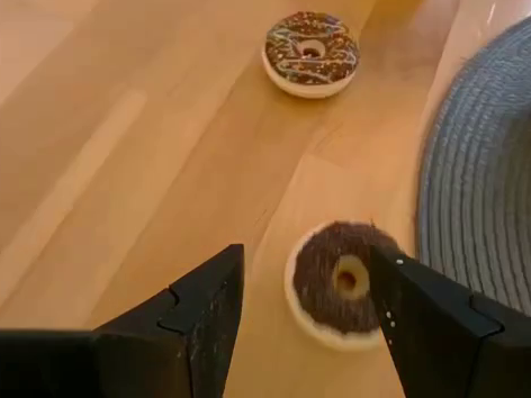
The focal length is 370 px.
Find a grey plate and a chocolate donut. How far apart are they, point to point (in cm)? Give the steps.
Grey plate: pixel (524, 217), depth: about 17.5 cm
Chocolate donut: pixel (309, 54), depth: about 18.7 cm
Offset in the image plane: about 13.3 cm
Depth offset = 18.7 - 17.5 = 1.2 cm
Total distance = sqrt(offset in the image plane^2 + depth offset^2) = sqrt(13.3^2 + 1.2^2) = 13.4 cm
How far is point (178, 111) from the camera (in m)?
0.18
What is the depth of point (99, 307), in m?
0.14
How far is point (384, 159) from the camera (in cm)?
18.3
